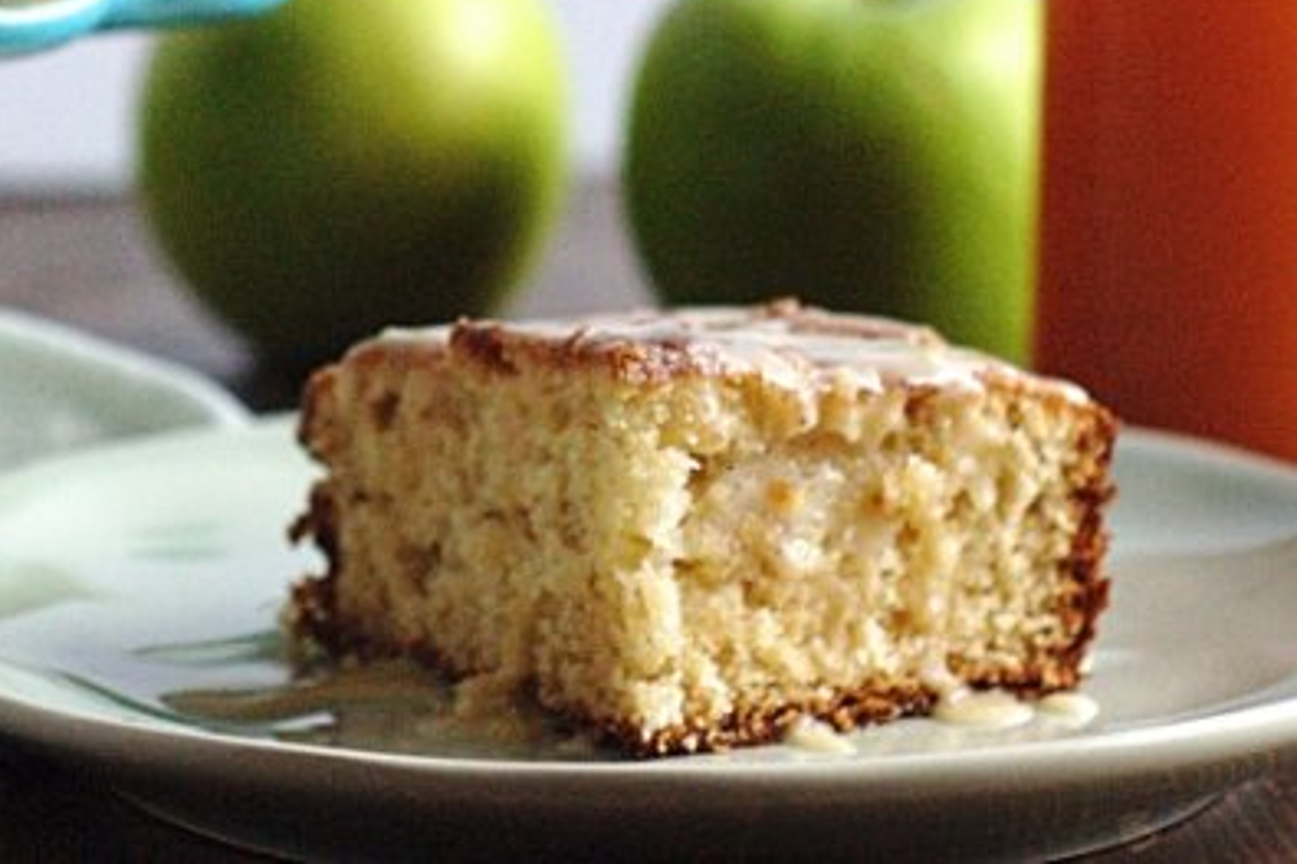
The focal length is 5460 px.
The estimated width of the green apple at pixel (359,149) is 7.6 cm.
The object referred to as the cake golden brown crust at pixel (707,520) is roughly 9.4 cm long.
The estimated depth of the cake golden brown crust at pixel (707,520) from the camera is 63.5 cm.
Along the camera's viewing axis, the green apple at pixel (359,149) is 91.5 cm out.
